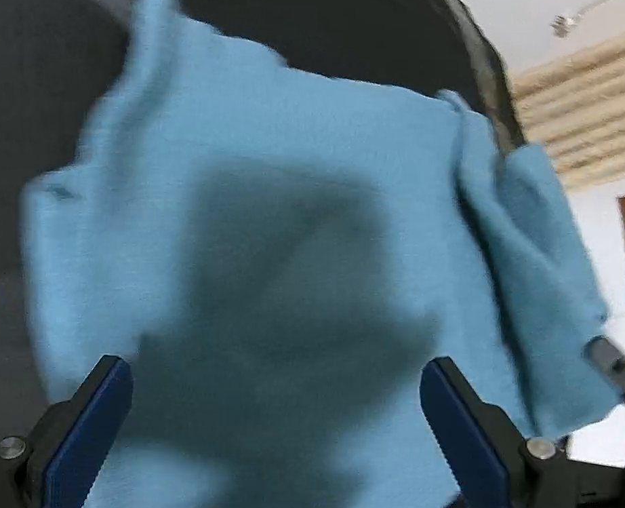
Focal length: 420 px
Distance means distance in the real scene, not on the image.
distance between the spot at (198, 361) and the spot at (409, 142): 20 cm
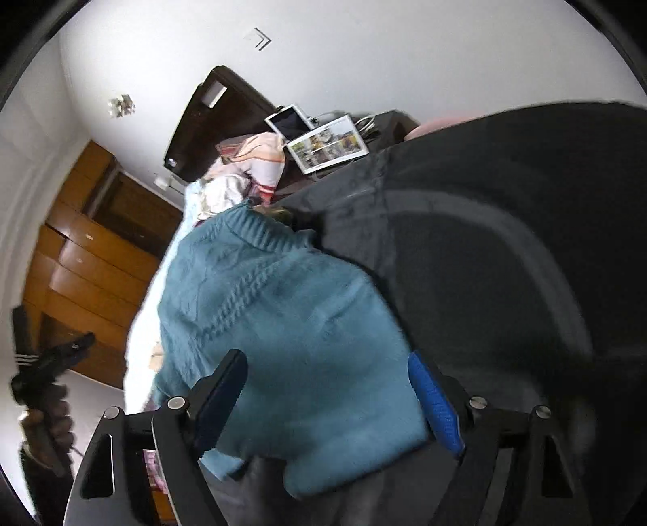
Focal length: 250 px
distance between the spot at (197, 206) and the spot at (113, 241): 234 cm
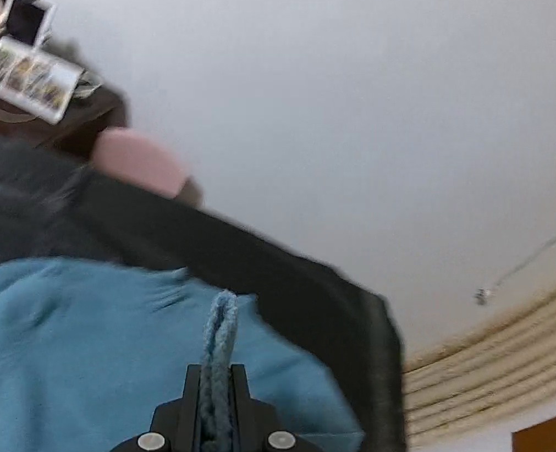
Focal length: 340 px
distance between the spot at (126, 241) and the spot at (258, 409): 35 cm
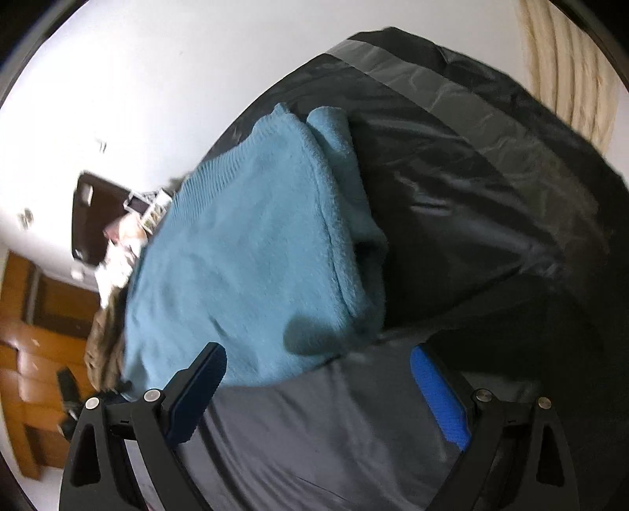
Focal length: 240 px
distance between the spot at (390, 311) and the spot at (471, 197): 8 cm
